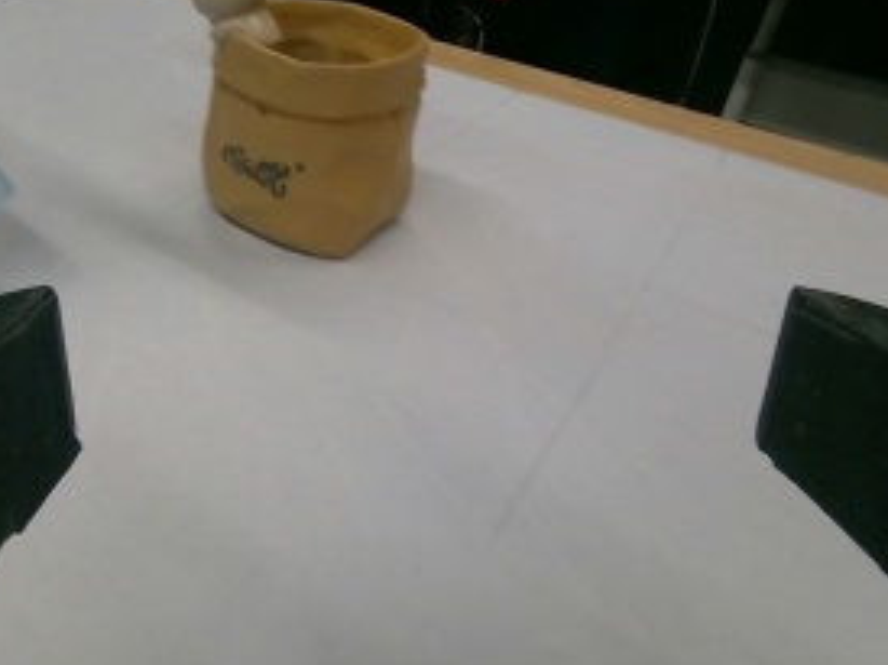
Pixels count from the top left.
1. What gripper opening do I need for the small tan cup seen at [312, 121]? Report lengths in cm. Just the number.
7.6
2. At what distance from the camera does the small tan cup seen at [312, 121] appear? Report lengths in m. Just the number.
0.238
